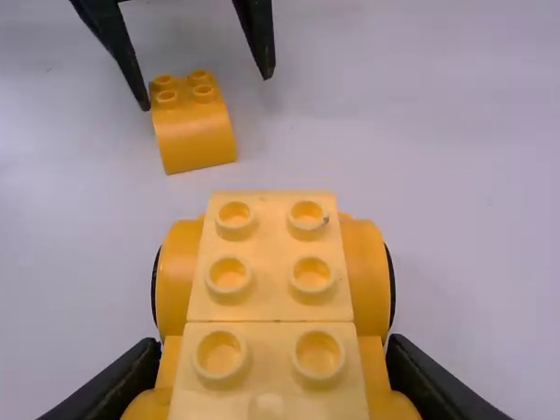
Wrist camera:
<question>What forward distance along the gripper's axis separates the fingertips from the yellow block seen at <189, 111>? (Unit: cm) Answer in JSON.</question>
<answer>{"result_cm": 9}</answer>
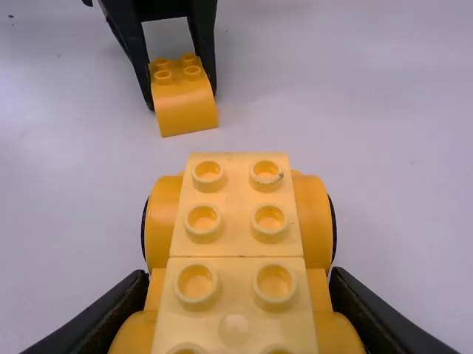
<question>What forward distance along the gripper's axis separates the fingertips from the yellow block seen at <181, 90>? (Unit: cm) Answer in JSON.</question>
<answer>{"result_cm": 9}</answer>
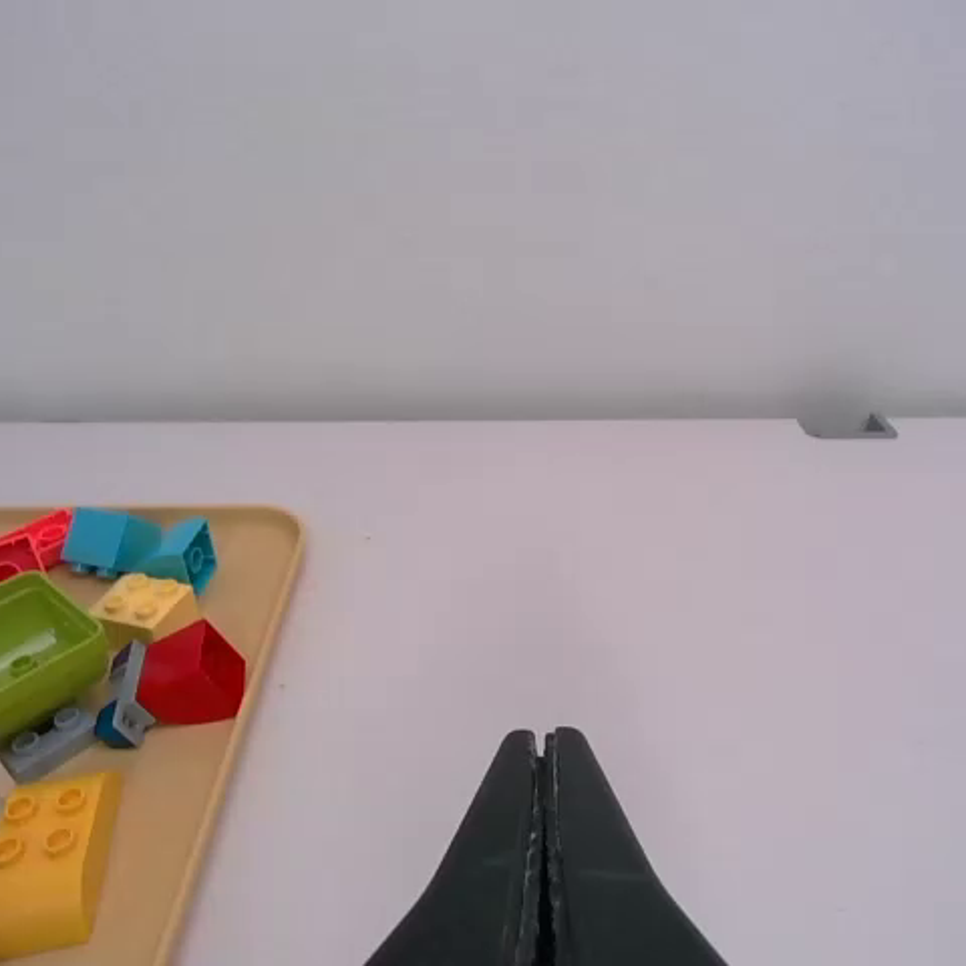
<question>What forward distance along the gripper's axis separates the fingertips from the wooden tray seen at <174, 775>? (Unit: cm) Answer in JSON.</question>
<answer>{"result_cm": 16}</answer>
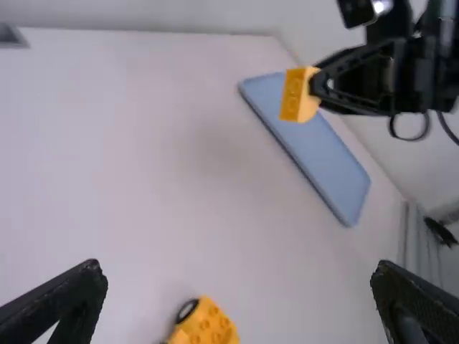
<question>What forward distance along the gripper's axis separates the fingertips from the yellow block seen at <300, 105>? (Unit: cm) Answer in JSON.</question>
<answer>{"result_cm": 17}</answer>
